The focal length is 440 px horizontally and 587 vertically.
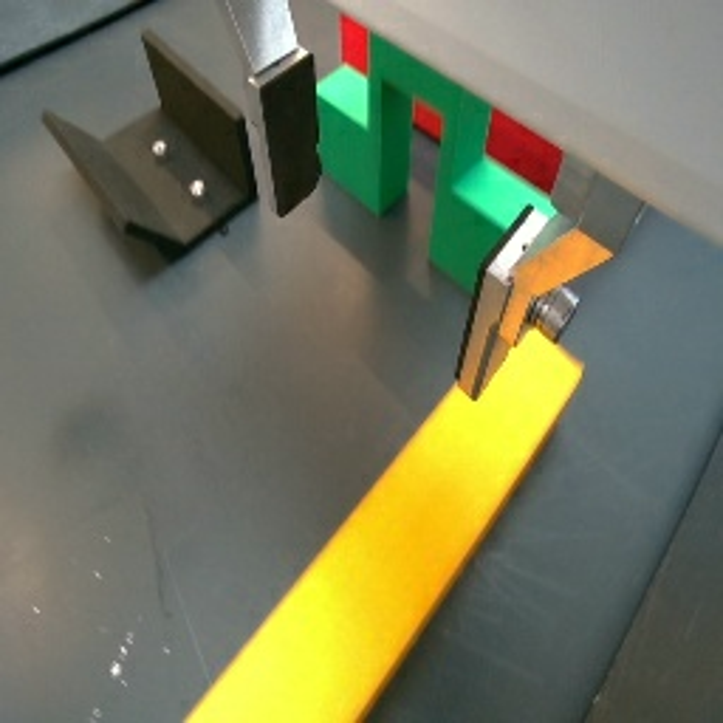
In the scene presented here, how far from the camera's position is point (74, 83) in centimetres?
37.7

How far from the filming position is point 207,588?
19.0 cm

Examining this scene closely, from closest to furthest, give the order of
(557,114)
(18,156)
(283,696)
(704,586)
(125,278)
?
(557,114), (283,696), (704,586), (125,278), (18,156)

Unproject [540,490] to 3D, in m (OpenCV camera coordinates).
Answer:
(0.088, 0.045, 0.205)

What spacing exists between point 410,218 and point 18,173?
29.0cm

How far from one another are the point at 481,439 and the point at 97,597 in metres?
0.171

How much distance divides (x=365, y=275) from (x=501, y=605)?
0.504 feet

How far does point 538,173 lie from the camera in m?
0.277

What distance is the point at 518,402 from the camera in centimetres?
18.4

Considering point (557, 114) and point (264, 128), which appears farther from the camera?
point (264, 128)

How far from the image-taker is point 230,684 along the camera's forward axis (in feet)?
0.462

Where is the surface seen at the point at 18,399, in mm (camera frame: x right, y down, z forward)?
(-181, 16, 235)

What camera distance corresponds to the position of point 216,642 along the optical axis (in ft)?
0.591

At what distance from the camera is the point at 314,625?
0.485 feet

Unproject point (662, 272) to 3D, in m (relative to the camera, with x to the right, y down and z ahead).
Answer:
(0.186, -0.040, 0.262)

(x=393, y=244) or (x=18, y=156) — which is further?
(x=18, y=156)

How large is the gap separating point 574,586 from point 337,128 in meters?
0.232

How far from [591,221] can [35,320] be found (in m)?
0.292

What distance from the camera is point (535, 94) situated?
0.062 m

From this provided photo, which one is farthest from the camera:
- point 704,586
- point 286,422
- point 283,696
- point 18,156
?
point 18,156

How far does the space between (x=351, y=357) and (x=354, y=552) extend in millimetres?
99

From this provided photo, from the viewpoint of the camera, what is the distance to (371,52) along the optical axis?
0.765ft

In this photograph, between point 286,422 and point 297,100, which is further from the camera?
point 286,422
